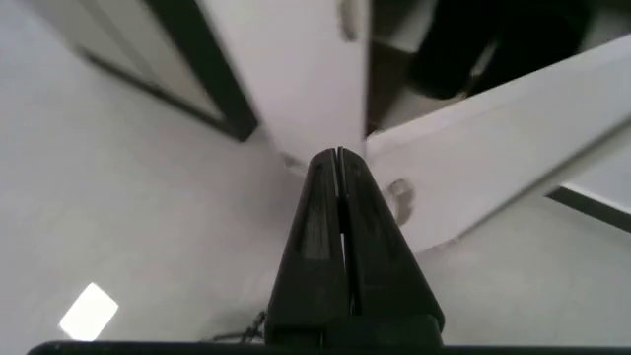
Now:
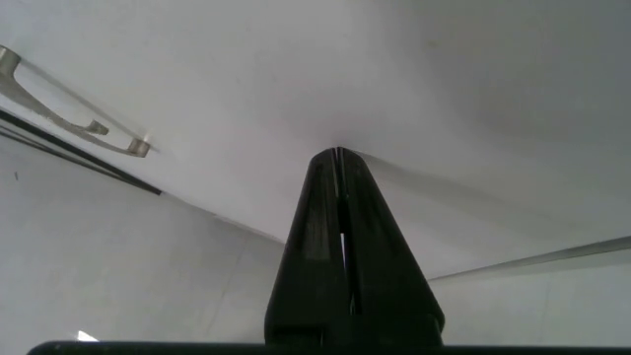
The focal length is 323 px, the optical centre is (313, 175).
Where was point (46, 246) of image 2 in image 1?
[139, 165]
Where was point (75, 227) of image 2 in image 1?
[165, 154]
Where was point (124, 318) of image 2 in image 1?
[201, 233]
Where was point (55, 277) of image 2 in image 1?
[145, 191]
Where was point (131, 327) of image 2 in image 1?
[206, 242]
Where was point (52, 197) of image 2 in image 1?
[148, 127]
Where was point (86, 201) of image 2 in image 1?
[177, 134]
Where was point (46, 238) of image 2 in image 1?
[140, 159]
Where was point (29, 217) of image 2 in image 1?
[126, 140]
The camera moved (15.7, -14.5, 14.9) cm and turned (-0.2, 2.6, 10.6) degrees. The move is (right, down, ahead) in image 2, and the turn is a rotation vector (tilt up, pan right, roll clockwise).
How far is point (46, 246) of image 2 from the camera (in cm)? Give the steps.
In image 1: (139, 165)
Lens distortion: small
Corrected for the turn = (139, 165) rotated by (0.2, -2.6, -10.6) degrees = (121, 198)
Disparity in x = 121 - 46 = 75 px
Pixels from centre = 121 - 313 = -192 px
Depth = (focal length × move right - pixels from centre × move ahead) / disparity = (323 × 15.7 - (-192) × 14.9) / 75 = (5071.1 - (-2860.8)) / 75 = 7931.9 / 75 = 105.8 cm
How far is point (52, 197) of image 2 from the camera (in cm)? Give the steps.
In image 1: (148, 127)
Lens distortion: small
Corrected for the turn = (148, 127) rotated by (0.2, -2.6, -10.6) degrees = (123, 158)
Disparity in x = 123 - 52 = 71 px
Pixels from centre = 123 - 313 = -190 px
Depth = (focal length × move right - pixels from centre × move ahead) / disparity = (323 × 15.7 - (-190) × 14.9) / 71 = (5071.1 - (-2831)) / 71 = 7902.1 / 71 = 111.3 cm
